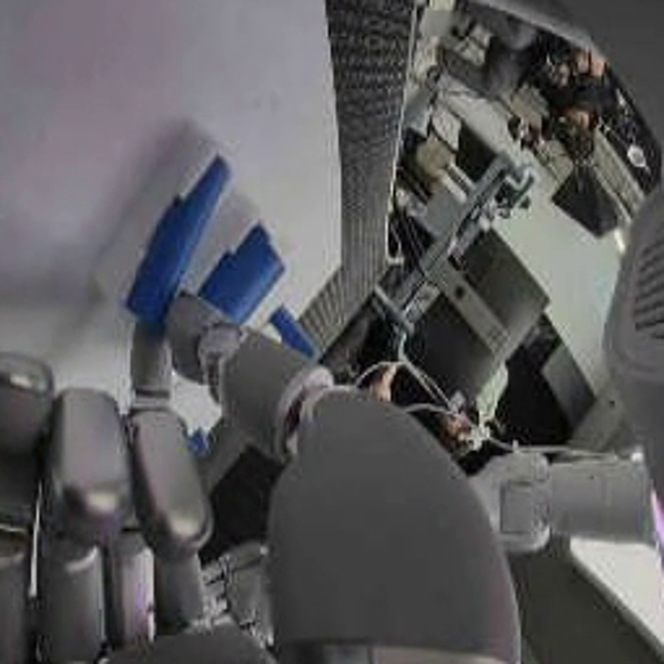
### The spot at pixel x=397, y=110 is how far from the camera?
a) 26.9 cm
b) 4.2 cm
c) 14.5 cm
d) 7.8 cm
a

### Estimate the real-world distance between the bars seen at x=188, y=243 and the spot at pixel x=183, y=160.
2.3 cm

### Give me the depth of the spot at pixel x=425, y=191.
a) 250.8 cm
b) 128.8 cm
b

